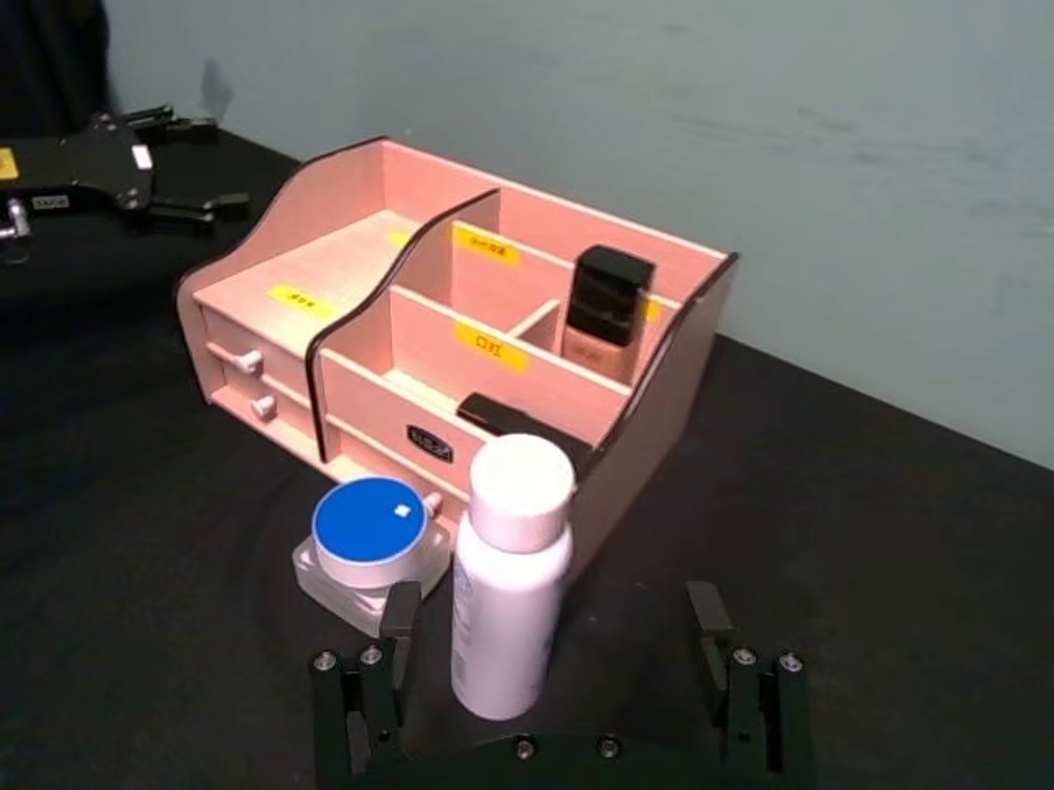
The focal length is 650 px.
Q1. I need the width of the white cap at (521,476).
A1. 3.3 centimeters

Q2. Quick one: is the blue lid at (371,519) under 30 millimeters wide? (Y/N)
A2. N

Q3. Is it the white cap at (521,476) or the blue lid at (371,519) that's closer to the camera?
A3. the white cap

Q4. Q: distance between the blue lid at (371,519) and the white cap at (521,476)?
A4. 12.0 centimeters

